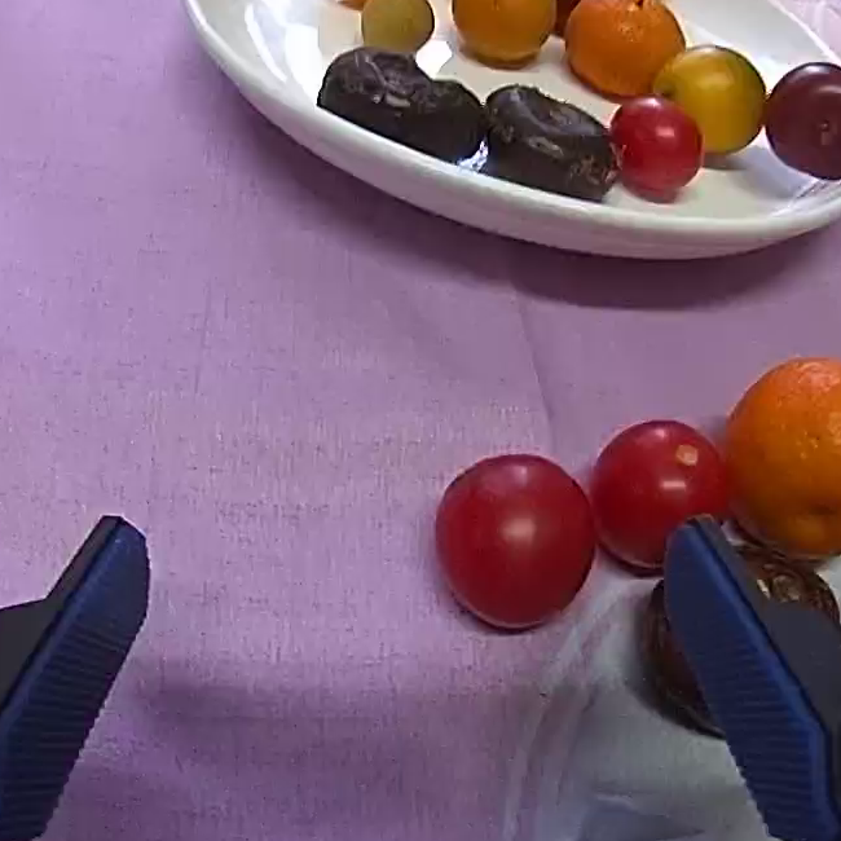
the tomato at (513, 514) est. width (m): 0.03
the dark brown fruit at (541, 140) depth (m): 0.21
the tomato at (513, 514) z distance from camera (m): 0.14
